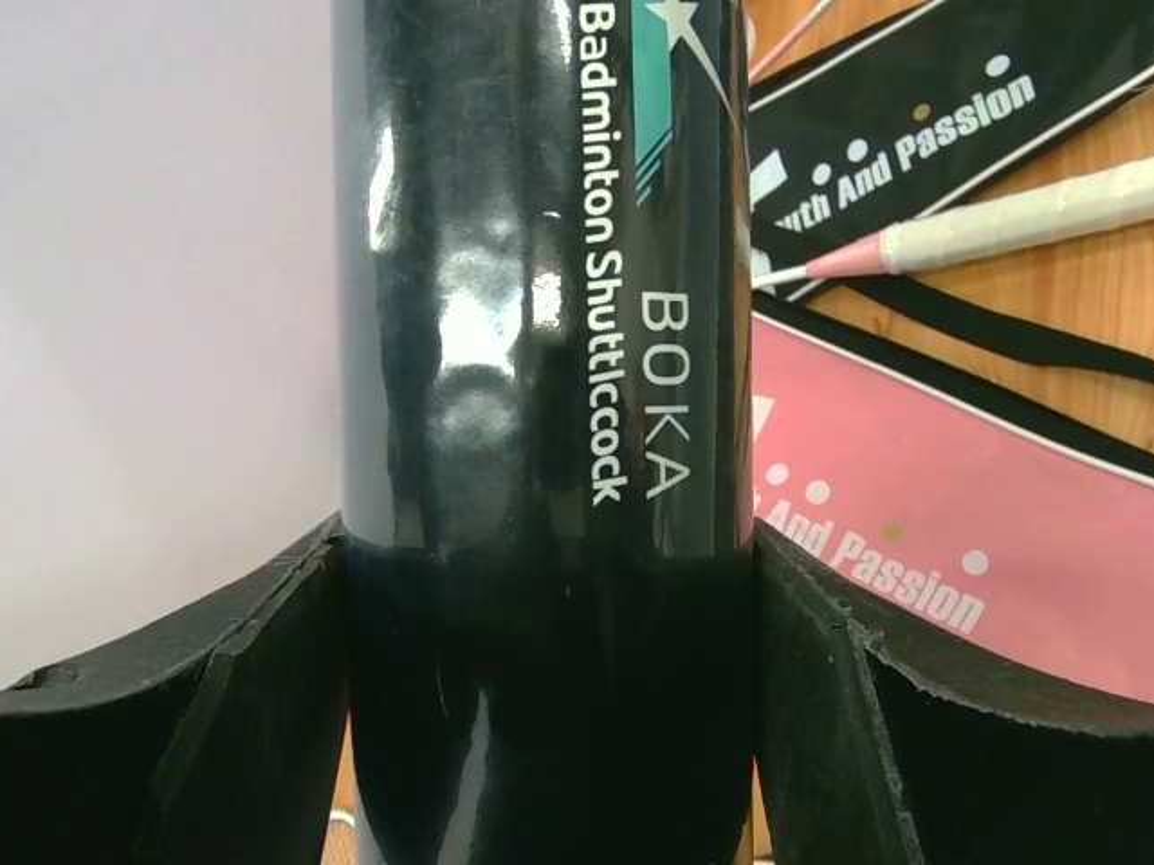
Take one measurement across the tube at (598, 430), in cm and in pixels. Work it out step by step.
Actual size ≈ 5.7 cm
Edges: (345, 435), (749, 428)
Size in the image = sqrt((749 - 345)^2 + (435 - 428)^2) = 404 px
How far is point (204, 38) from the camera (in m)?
0.710
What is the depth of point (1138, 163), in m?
0.320
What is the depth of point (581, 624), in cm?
9.9
